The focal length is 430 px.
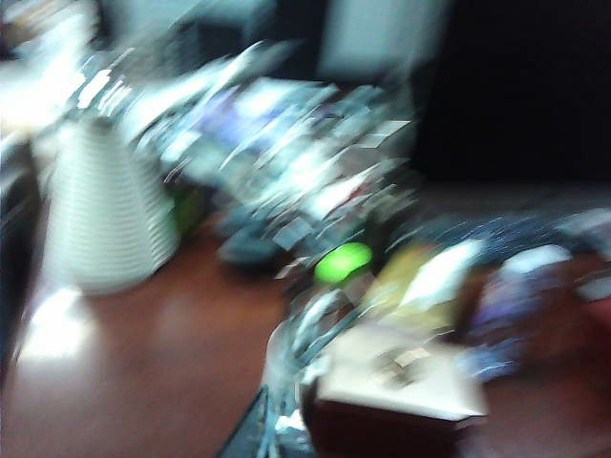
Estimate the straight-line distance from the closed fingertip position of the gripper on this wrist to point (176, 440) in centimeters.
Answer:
44.5

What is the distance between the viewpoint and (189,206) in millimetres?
763

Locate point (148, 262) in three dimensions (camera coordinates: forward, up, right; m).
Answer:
(0.693, -0.056, -0.259)

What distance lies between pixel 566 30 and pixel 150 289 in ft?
2.585

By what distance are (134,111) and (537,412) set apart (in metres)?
0.783

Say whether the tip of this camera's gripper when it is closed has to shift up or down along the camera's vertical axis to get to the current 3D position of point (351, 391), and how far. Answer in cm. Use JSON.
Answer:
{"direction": "down", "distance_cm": 13.3}

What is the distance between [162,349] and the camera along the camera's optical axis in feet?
1.900

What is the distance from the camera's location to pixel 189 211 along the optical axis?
76.6 centimetres

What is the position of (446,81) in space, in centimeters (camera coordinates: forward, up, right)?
(69.7, 23.4, 21.6)

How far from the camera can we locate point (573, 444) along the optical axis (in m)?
0.543

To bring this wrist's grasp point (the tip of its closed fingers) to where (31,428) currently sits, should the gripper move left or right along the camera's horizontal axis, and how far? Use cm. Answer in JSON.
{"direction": "left", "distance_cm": 28.7}

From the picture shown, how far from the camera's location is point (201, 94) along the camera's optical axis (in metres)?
0.795

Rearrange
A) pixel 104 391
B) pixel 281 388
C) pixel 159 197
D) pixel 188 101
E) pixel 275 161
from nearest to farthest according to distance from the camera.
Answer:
pixel 281 388
pixel 104 391
pixel 159 197
pixel 188 101
pixel 275 161

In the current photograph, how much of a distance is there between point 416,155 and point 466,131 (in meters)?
0.096

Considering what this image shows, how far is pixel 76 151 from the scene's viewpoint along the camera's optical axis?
0.578 metres

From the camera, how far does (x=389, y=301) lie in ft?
1.916

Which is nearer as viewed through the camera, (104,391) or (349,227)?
(104,391)

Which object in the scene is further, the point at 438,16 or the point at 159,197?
the point at 159,197

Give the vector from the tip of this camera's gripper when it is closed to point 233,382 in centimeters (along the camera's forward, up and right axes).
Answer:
(45.4, -15.8, -8.9)

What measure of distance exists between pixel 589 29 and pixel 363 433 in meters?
0.729

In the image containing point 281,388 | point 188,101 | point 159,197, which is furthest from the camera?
point 188,101

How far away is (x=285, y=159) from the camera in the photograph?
109.9 cm

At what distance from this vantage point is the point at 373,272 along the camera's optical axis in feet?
2.480

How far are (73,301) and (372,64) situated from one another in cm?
94.0

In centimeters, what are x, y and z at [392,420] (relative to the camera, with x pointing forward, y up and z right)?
(44.4, -19.6, 8.3)

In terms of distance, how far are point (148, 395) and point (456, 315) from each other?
0.488 m

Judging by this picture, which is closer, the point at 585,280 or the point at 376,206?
the point at 376,206
